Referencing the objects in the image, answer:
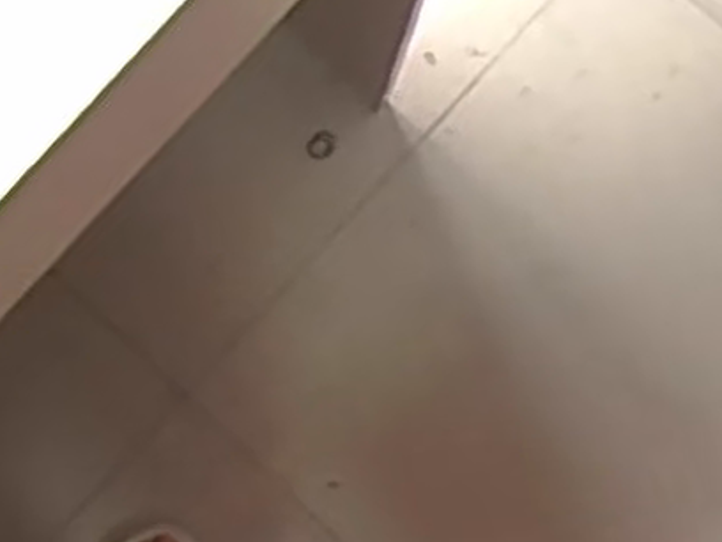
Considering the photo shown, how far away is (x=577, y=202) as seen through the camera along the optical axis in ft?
4.17

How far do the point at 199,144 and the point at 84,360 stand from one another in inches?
9.01

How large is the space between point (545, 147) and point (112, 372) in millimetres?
448

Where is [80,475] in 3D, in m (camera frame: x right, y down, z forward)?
(-0.260, 0.190, 1.221)

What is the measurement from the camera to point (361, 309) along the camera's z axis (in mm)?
1283

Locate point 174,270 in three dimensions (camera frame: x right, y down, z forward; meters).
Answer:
(-0.177, -0.001, 1.259)

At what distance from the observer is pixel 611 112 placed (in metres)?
1.27

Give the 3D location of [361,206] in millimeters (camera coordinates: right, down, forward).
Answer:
(-3, -61, 1292)

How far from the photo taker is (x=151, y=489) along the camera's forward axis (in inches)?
48.77

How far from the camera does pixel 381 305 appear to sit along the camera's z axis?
1285 millimetres

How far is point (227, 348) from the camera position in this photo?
126.4 cm

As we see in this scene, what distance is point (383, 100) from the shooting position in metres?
1.29

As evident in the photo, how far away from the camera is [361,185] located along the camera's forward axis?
1293 millimetres

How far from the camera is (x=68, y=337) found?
1227 millimetres
